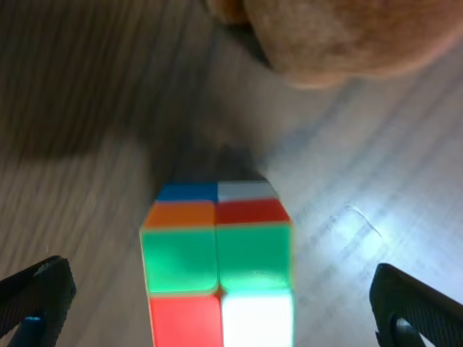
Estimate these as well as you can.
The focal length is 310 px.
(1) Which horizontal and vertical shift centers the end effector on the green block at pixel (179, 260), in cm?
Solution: The horizontal and vertical correction to target the green block at pixel (179, 260) is 1.2 cm to the left and 0.3 cm up.
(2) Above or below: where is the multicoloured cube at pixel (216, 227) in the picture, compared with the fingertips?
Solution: In the picture, the multicoloured cube at pixel (216, 227) is above the fingertips.
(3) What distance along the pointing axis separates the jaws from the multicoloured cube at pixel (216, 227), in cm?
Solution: Depth-wise, along the approach, the multicoloured cube lies in front of the fingers by 1.1 cm.
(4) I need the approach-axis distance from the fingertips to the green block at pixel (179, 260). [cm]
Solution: In the pointing direction, the distance still to close between the jaws and the green block at pixel (179, 260) is 0.8 cm.
